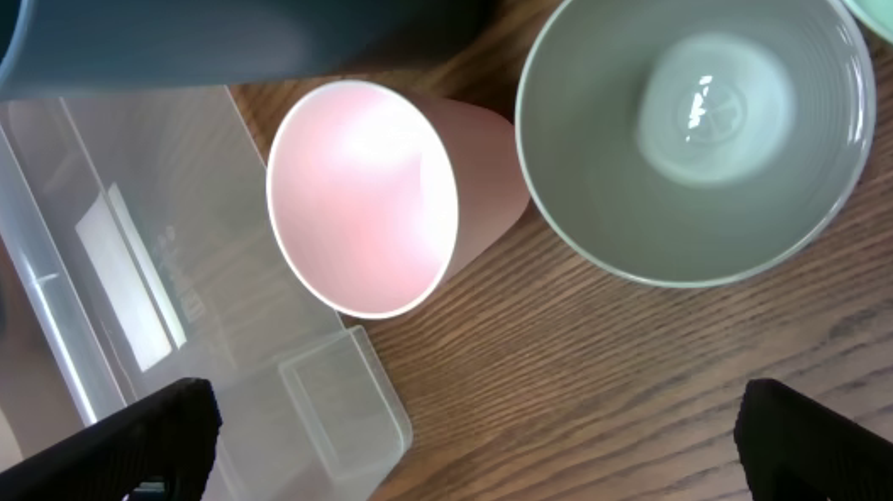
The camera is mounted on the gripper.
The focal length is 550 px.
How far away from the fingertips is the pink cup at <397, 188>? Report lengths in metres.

0.139 metres.

